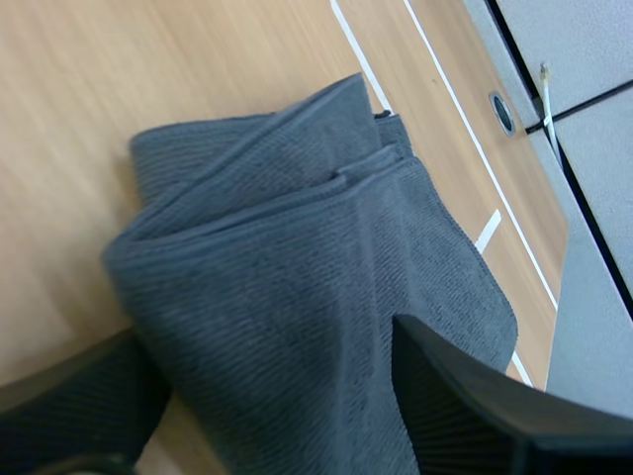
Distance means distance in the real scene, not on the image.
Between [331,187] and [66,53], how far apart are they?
0.319 ft

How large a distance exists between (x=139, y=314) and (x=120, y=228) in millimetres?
33

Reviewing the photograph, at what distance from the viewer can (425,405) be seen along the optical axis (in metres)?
0.088

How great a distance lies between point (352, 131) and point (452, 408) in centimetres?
13.5

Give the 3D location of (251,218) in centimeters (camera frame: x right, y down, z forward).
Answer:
(-2.3, -0.6, 12.4)

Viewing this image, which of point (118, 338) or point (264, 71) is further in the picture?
point (264, 71)

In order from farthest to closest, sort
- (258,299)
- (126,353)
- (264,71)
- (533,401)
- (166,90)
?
(264,71), (166,90), (258,299), (126,353), (533,401)

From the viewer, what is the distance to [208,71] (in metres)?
0.159

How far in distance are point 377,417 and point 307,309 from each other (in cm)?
5.5

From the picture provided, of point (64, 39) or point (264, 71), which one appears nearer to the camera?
point (64, 39)

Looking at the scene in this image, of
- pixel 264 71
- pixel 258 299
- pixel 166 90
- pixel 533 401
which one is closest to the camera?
pixel 533 401

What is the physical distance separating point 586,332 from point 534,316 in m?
0.498

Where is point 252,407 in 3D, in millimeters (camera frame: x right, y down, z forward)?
(-21, 50, 111)

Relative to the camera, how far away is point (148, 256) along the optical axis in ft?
0.327

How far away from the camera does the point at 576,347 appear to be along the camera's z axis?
76.0 cm

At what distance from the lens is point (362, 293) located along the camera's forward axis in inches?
5.89

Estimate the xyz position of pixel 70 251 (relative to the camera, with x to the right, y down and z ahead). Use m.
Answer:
(-0.070, 0.005, 0.106)

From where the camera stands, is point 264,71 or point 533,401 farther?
point 264,71

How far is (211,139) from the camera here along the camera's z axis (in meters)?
0.132

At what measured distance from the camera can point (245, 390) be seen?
0.109 meters

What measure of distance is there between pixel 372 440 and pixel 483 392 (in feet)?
0.299

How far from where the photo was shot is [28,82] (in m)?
0.111

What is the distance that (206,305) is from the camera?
0.104m
